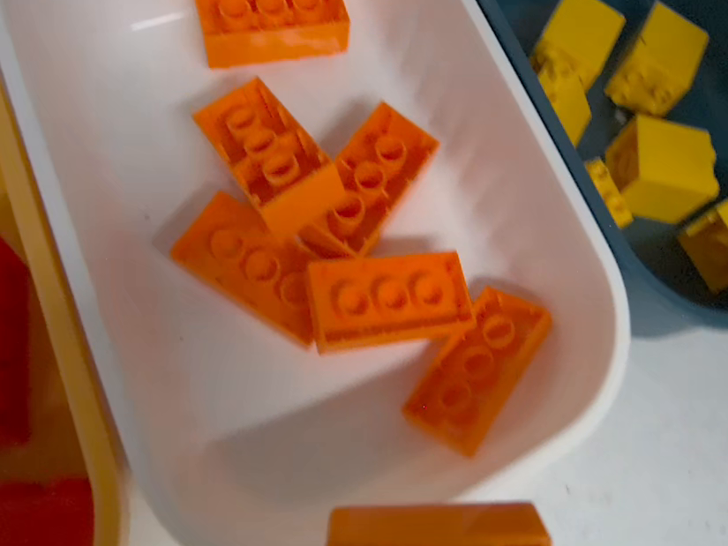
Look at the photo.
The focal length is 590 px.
Please determine how far apart the point at (x=479, y=97) and the point at (x=612, y=368) are. (Unit: centimetres) 11.5 cm.
Estimate the distance between the camera and the point at (x=716, y=26). (Unit: centimetres) 30.2 cm.
depth from camera for the point at (x=257, y=93)
(Unit: centimetres) 25.5 cm.
At what distance from the camera does the point at (x=138, y=528) appear? (Unit: centimetres) 22.1 cm.
Who's farther from the camera here, the point at (x=612, y=368) or the point at (x=413, y=425)? The point at (x=413, y=425).
Depth reading at the point at (x=479, y=97)? (Unit: centimetres) 24.0 cm.
Tell me the distance between the camera and the point at (x=388, y=527). (Unit: centimetres) 8.0 cm.
How far are the point at (x=138, y=528) and the point at (x=413, y=425) from each other? (Unit: centimetres) 10.4 cm.
